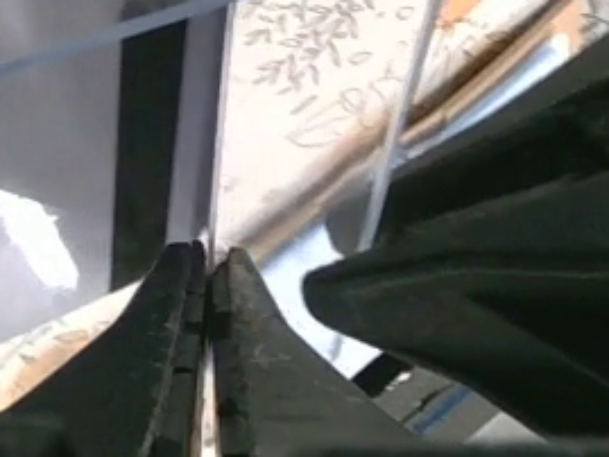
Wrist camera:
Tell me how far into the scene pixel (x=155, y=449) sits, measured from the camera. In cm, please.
~7.4 centimetres
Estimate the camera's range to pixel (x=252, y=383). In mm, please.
~92 millimetres
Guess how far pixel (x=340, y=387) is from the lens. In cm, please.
~9.2 centimetres
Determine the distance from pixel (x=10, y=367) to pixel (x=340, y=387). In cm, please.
~15.8 centimetres
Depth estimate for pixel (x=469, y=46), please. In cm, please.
~27.5 centimetres
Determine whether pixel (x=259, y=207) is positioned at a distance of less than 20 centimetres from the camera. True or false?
false
